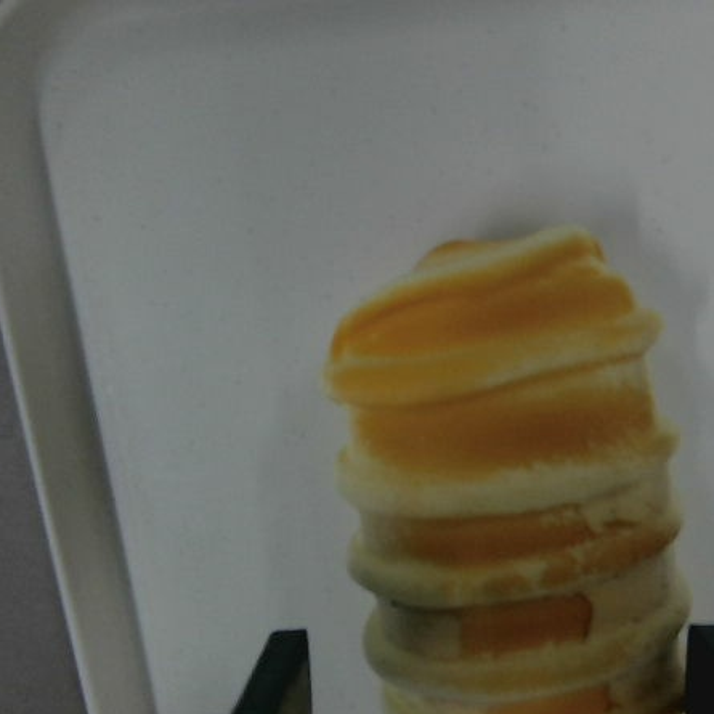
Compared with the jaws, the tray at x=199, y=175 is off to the left.
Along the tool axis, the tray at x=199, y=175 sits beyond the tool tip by 8 millimeters.
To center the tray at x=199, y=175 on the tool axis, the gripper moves 63 millimeters to the left and 103 millimeters up.
